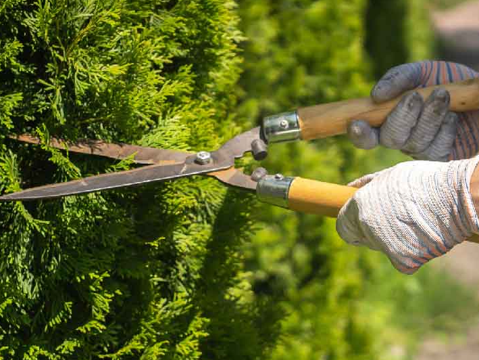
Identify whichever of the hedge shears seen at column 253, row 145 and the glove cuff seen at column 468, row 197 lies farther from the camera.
hedge shears
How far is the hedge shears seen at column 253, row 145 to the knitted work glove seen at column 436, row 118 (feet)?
0.6
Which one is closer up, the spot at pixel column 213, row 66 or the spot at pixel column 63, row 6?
spot at pixel column 63, row 6
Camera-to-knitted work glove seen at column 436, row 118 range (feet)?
4.7
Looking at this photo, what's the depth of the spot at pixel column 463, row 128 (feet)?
4.9
